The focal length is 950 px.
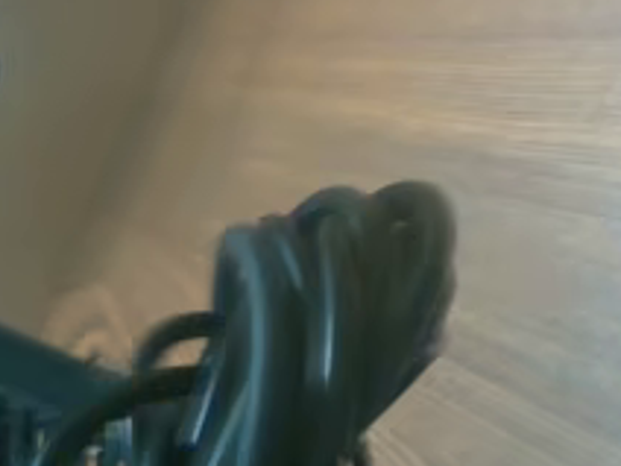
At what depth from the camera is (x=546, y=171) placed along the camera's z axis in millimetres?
359

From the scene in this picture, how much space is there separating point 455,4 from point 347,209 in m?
0.370

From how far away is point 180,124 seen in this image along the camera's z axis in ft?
2.496

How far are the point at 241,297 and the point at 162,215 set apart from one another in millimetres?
620

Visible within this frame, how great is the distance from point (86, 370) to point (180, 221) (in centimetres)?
53.0

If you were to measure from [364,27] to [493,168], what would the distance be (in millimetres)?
180

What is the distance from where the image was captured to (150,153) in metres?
0.807

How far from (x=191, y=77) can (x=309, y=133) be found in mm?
271

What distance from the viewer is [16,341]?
5.90 inches

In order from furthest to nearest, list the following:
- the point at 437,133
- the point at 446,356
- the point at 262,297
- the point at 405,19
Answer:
the point at 405,19 → the point at 437,133 → the point at 446,356 → the point at 262,297

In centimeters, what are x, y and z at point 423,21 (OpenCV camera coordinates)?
(5.5, -10.6, 48.0)

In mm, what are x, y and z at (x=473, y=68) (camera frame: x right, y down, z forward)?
(71, -73, 425)

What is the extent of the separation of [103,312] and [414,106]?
389 millimetres

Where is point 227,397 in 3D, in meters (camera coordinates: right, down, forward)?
(-0.009, 0.017, 0.099)

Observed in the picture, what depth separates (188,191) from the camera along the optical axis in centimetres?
68.9

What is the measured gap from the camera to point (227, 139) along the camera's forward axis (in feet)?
2.150

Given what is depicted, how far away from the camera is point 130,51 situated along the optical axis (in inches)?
34.78

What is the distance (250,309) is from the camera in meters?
0.102

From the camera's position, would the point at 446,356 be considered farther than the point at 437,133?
No

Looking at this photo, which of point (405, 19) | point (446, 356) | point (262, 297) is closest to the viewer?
point (262, 297)

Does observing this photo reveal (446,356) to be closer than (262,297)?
No

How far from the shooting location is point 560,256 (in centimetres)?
33.6

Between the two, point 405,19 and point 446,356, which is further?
point 405,19
